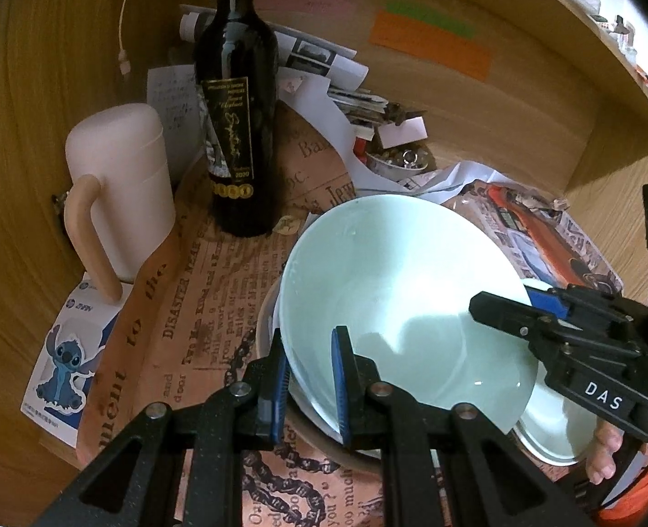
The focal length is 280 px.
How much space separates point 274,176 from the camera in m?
0.26

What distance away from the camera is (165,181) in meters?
0.19

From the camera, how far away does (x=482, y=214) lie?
38.5 centimetres

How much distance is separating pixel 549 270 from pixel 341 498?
0.40 metres

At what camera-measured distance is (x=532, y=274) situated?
0.30 meters

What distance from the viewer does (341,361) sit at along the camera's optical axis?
0.09 meters

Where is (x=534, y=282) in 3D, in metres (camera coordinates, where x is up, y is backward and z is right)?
(-0.023, -0.279, 0.264)

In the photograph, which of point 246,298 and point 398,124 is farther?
point 398,124

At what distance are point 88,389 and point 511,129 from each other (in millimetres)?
649

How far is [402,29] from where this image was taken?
0.29 m

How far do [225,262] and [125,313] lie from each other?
10.7cm

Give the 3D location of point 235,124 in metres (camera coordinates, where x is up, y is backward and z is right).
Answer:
(0.110, -0.195, -0.069)

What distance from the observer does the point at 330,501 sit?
4.74 inches

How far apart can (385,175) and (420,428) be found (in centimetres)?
35.4

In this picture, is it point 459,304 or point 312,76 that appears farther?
point 312,76

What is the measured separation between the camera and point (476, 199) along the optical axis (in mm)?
419

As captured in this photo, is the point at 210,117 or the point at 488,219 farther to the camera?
the point at 488,219

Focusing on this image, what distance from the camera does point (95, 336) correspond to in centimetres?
14.3

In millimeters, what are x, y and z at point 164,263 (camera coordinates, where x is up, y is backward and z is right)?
(0, -208, -133)

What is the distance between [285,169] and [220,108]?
10.8 centimetres

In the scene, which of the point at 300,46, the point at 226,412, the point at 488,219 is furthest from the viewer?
the point at 488,219

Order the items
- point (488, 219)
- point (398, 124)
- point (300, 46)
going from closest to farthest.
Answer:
point (300, 46)
point (398, 124)
point (488, 219)

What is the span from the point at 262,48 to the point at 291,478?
301 mm
